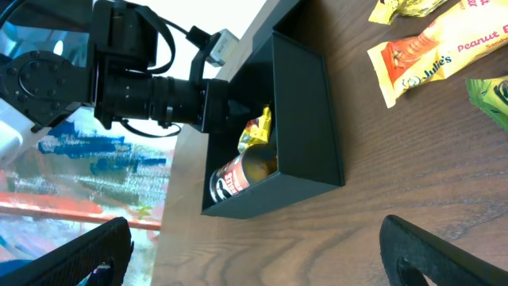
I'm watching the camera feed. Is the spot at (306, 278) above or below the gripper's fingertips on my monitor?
Below.
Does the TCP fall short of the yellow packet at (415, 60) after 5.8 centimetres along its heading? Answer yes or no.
Yes.
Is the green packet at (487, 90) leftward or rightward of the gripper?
right
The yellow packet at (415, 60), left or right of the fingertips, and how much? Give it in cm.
right by 12
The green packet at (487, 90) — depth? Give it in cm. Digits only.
15
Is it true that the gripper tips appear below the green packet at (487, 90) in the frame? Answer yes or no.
Yes.
